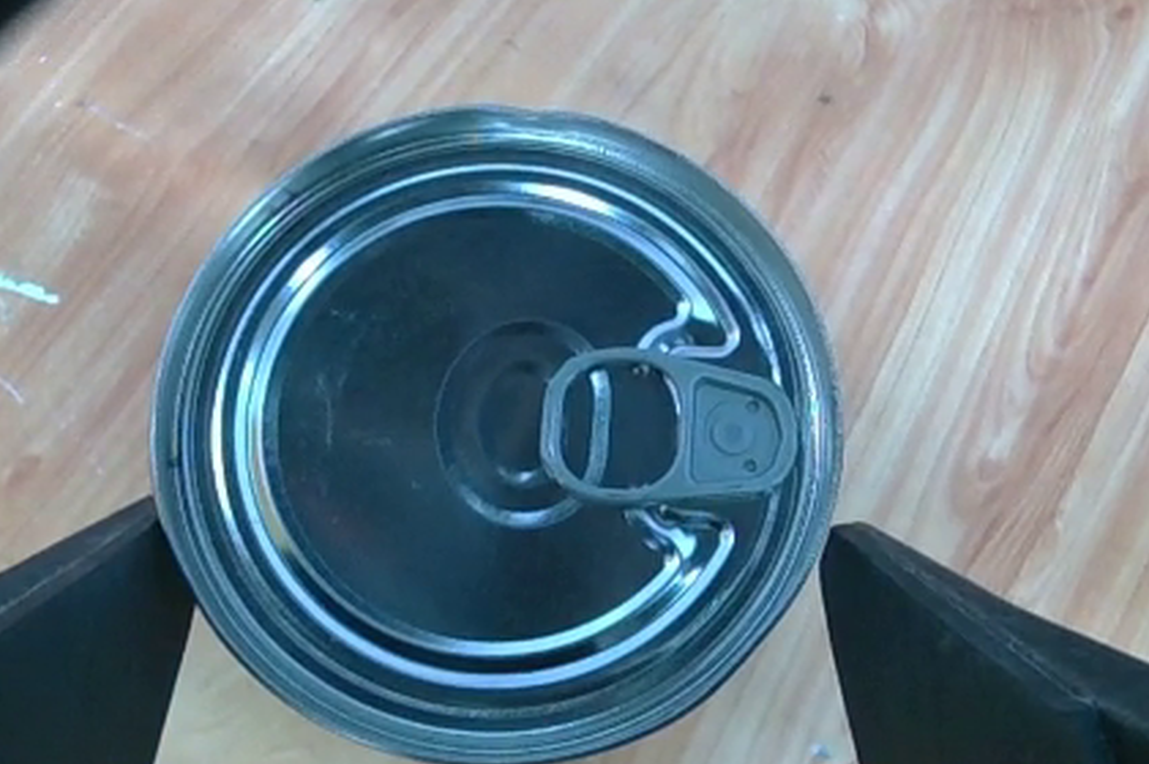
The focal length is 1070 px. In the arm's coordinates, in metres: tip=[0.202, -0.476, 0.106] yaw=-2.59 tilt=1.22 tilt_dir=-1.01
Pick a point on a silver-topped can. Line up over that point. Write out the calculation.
Silver-topped can: pixel (495, 457)
Where the gripper would land: (510, 532)
Error right in the image ~ -0.001 m
Error up in the image ~ 0.004 m
Image right, in the arm's axes = (cos(yaw), sin(yaw)) = (cos(-2.59), sin(-2.59)) = (-0.852, -0.524)
Image up, in the arm's axes = (-sin(yaw), cos(yaw)) = (0.524, -0.852)
Move = error right * image right + error up * image up = -0.001 * (-0.852, -0.524) + 0.004 * (0.524, -0.852) = (0.003, -0.003) m
Goal = tip + move = (0.202, -0.476) + (0.003, -0.003) = (0.205, -0.479) m
Distance to move = sqrt(0.003**2 + (-0.003)**2) = 0.004 m
Already lined up (within 0.02 m)? 0.004 < 0.02, so yes
